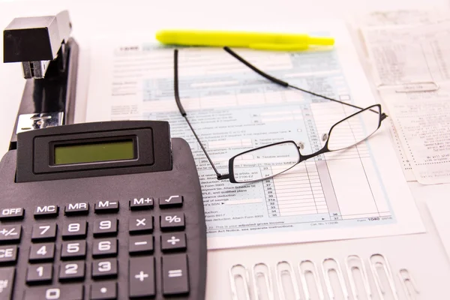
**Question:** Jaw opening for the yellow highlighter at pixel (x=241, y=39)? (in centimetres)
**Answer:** 1.2 cm

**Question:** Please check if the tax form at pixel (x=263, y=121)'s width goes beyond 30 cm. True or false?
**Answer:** false

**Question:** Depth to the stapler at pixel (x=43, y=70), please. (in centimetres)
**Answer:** 46.9 cm

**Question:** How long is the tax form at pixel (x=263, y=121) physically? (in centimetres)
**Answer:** 27.4 cm

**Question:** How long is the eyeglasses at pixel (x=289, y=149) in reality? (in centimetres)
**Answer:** 12.9 cm

